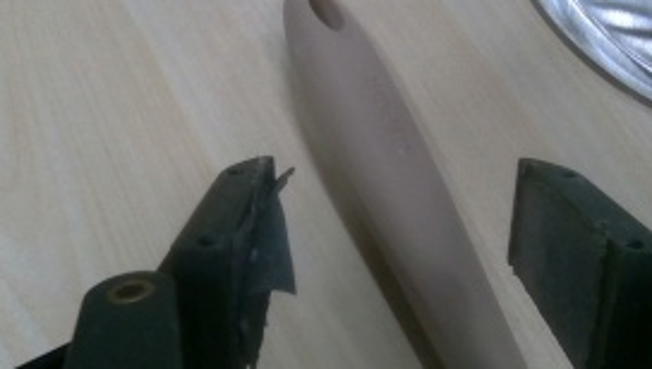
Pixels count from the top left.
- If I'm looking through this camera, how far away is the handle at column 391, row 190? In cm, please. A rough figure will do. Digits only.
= 12
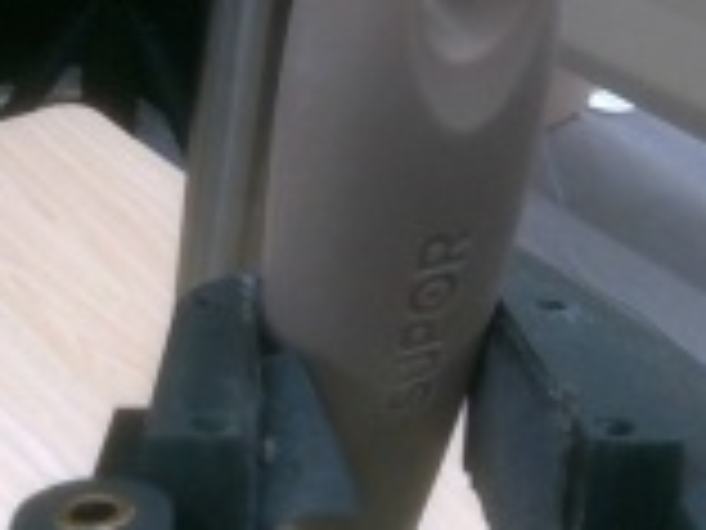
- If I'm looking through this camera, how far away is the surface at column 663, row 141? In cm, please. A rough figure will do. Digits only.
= 235
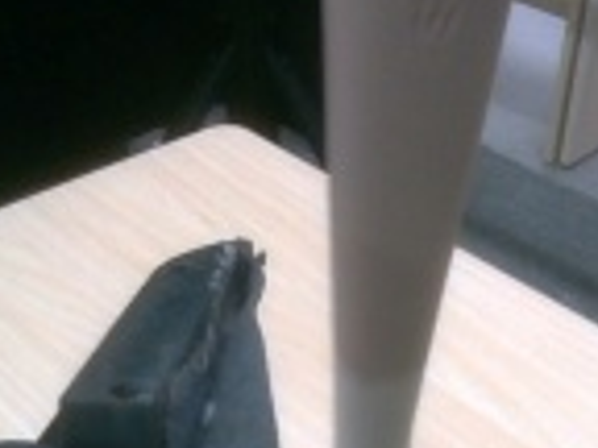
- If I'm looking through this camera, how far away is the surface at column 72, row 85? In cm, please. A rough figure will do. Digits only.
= 134
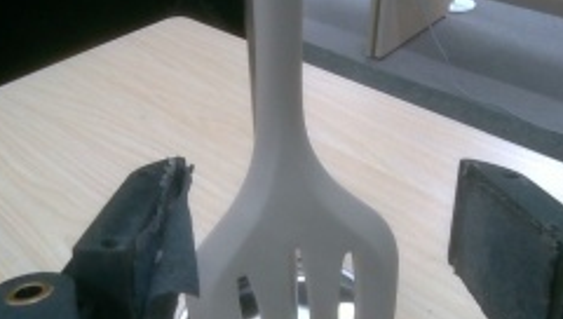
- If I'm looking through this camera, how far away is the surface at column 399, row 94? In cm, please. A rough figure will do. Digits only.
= 176
